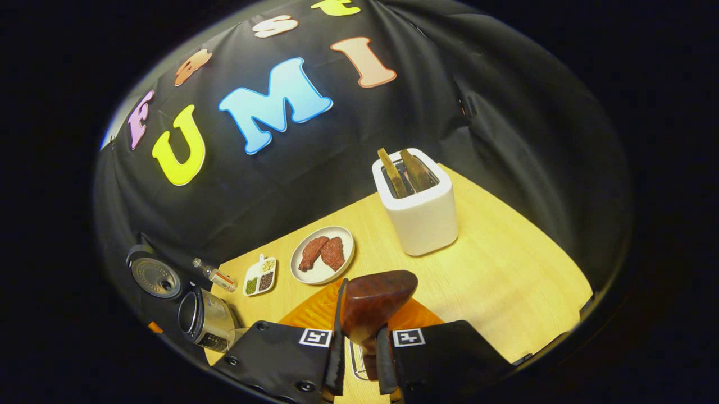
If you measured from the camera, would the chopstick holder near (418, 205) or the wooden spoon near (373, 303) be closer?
the wooden spoon
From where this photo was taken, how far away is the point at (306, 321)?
about 3.0 in
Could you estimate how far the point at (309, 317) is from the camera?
about 3.2 in
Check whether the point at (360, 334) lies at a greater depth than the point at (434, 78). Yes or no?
no
